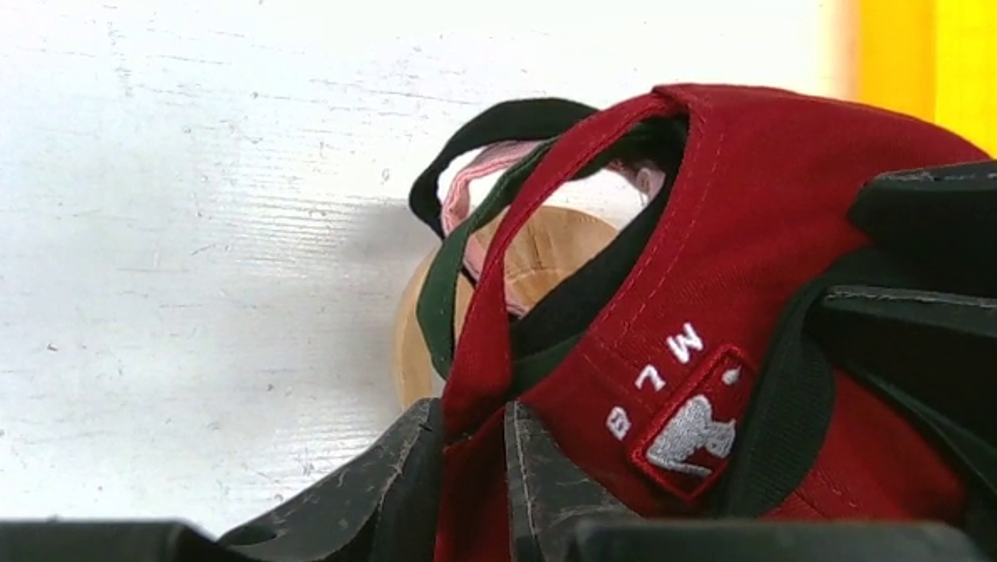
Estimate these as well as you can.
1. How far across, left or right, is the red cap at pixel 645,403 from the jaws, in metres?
right 0.033 metres
